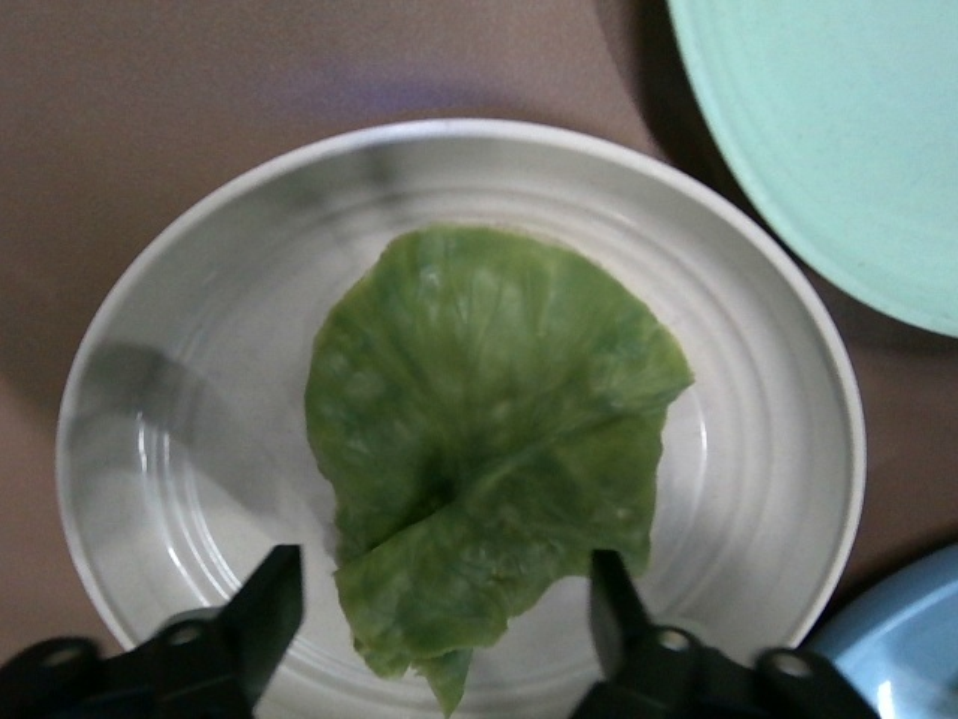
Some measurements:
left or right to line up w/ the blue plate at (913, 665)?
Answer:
right
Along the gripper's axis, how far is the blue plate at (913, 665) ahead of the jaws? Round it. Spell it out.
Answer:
one inch
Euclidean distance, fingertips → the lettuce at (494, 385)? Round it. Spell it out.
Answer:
three inches
